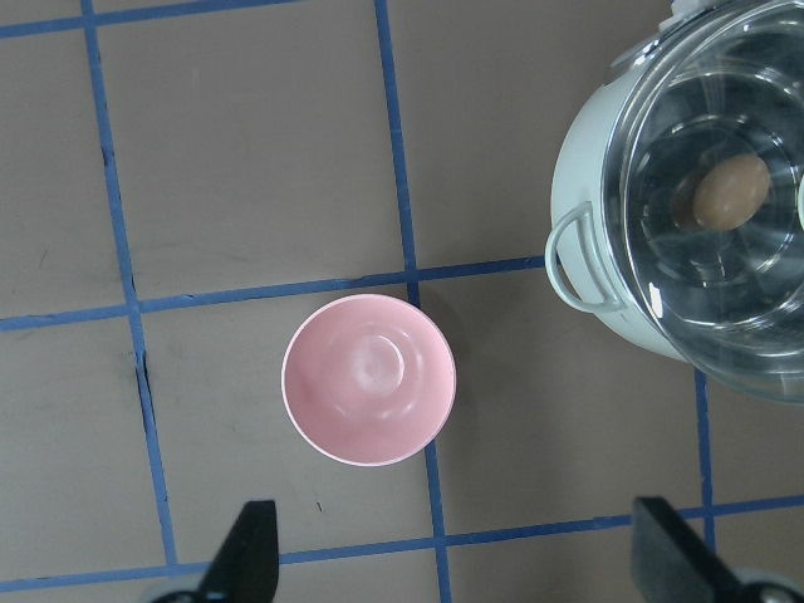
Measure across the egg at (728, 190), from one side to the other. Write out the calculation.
Actual span: about 4.5 cm
Edge pixels: (709, 171), (753, 215)
Span in pixels = sqrt((753 - 709)^2 + (215 - 171)^2) = 62 px
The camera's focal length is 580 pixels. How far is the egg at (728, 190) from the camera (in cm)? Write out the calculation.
Depth = focal length * actual span / span in pixels = 580 * 4.5 / 62 = 42.1 cm
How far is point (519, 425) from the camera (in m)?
0.50
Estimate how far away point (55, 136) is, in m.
0.48
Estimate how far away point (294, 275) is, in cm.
49.3
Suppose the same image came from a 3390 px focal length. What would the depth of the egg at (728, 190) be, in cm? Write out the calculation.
Depth = focal length * actual span / span in pixels = 3390 * 4.5 / 62 = 246.0 cm
